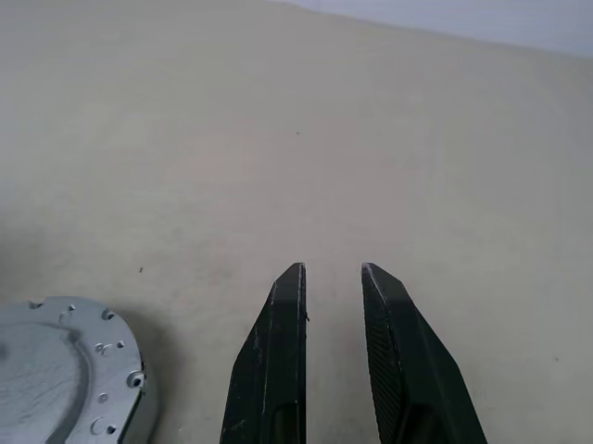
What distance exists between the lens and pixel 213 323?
6.63 inches

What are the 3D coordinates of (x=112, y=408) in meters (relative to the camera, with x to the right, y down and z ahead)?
(-0.059, 0.063, 0.121)

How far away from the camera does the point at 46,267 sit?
0.192 m

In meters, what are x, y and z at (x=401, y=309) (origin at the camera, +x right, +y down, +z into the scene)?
(0.023, 0.019, 0.076)

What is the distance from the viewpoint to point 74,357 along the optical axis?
5.07 inches

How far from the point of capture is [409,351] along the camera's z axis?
0.221ft

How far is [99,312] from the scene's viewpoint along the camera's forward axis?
146mm

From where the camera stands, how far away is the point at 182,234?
21.0cm

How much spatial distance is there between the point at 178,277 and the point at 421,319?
0.142 metres

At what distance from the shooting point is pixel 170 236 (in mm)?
209

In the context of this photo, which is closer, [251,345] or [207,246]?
[251,345]

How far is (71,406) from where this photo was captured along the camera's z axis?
0.117 meters

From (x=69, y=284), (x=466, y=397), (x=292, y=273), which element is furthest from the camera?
(x=69, y=284)

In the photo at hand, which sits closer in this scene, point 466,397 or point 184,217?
point 466,397

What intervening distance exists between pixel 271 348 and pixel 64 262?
173 millimetres

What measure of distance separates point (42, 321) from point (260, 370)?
121mm

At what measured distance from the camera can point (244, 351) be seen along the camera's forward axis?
0.070 meters

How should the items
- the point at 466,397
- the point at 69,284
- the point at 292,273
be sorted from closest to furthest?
the point at 466,397 → the point at 292,273 → the point at 69,284

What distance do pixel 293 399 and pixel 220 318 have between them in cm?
11.7

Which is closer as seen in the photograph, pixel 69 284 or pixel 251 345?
pixel 251 345

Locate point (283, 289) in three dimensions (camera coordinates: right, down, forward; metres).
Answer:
(-0.001, 0.015, 0.082)

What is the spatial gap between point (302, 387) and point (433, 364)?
24 mm

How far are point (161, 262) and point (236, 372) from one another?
14.2 cm
